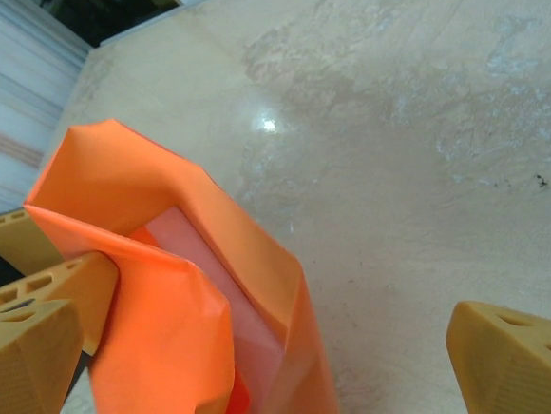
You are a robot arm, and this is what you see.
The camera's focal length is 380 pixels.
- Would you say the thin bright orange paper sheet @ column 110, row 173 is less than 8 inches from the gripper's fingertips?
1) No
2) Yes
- 2
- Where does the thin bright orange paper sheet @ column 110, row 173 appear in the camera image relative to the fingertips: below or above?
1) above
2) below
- 1
